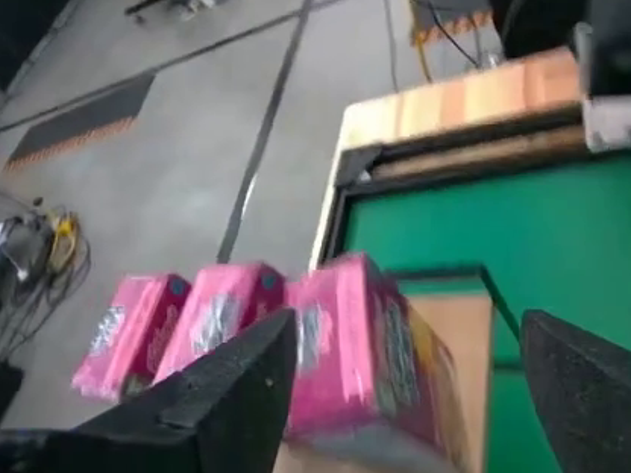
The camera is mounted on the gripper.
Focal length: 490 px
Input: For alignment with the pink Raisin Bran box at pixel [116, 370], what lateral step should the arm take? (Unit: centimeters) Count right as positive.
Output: -13.6
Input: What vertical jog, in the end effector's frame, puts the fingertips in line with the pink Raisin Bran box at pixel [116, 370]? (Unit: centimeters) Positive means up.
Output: -8.9
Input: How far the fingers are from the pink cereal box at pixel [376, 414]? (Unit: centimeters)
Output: 8.3
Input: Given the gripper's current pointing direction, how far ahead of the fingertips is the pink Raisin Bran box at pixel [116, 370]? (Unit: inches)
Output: 4.4
